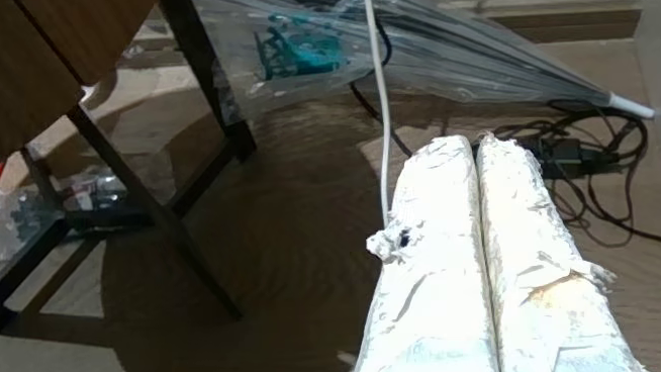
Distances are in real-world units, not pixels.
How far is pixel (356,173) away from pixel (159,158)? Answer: 10.9 inches
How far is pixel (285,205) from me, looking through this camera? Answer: 33.9 inches
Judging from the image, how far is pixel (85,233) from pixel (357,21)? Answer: 17.2 inches
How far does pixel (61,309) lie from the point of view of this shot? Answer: 32.8 inches
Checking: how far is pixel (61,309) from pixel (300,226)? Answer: 11.9 inches
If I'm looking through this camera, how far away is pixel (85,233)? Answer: 34.4 inches
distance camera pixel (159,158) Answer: 36.8 inches
